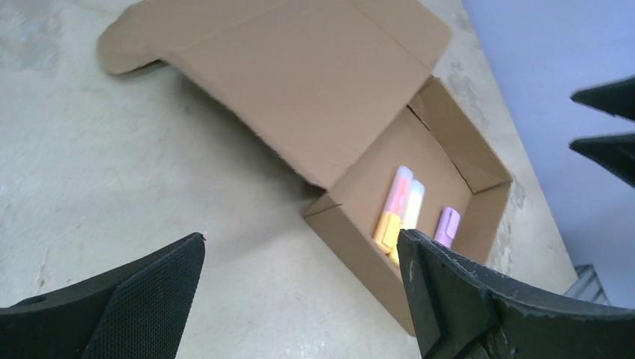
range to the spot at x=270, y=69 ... 31.3 centimeters
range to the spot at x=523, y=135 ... 69.7 centimeters
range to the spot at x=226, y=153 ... 29.9 centimeters
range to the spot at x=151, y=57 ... 28.4 centimeters
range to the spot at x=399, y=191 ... 38.7 centimeters
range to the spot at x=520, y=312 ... 6.1 centimeters
